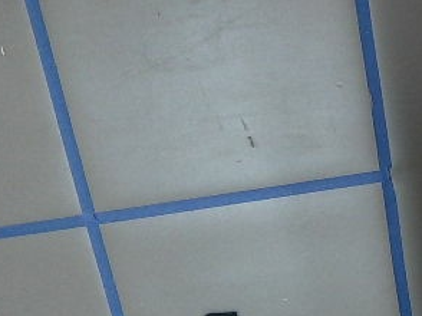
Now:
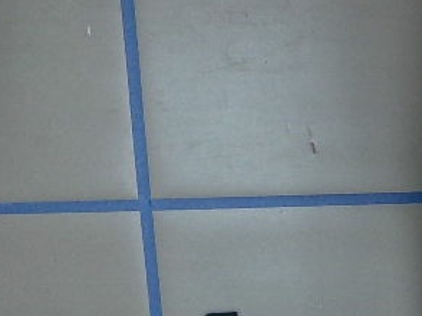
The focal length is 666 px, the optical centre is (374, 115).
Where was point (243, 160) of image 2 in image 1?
[181, 162]
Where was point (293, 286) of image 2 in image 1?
[254, 283]
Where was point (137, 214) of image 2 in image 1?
[83, 230]
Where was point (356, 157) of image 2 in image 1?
[297, 145]
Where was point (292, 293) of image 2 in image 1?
[254, 290]
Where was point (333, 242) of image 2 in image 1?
[287, 234]
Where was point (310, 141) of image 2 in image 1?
[247, 135]
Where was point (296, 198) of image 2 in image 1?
[242, 195]
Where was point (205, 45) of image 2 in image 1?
[123, 50]
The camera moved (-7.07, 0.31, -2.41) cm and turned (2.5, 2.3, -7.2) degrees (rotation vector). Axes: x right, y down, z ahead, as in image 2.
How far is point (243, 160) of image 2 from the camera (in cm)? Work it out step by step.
Same point in image 1: (181, 162)
Lens distortion: small
Without the rotation = (181, 162) rotated by (-2.5, -2.3, 7.2) degrees = (145, 165)
Disparity in x = 145 - 243 = -98 px
Pixels from centre = 145 - 374 = -229 px
Depth = (focal length · move right - pixels from centre · move ahead) / disparity = (666 · (-7.07) - (-229) · (-2.41)) / (-98) = (-4708.62 - 551.89) / (-98) = -5260.51 / (-98) = 53.7 cm
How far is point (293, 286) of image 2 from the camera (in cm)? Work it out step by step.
Same point in image 1: (254, 283)
Lens distortion: small
Without the rotation = (254, 283) rotated by (-2.5, -2.3, 7.2) degrees = (202, 297)
Disparity in x = 202 - 293 = -91 px
Pixels from centre = 202 - 374 = -172 px
Depth = (focal length · move right - pixels from centre · move ahead) / disparity = (666 · (-7.07) - (-172) · (-2.41)) / (-91) = (-4708.62 - 414.52) / (-91) = -5123.14 / (-91) = 56.3 cm
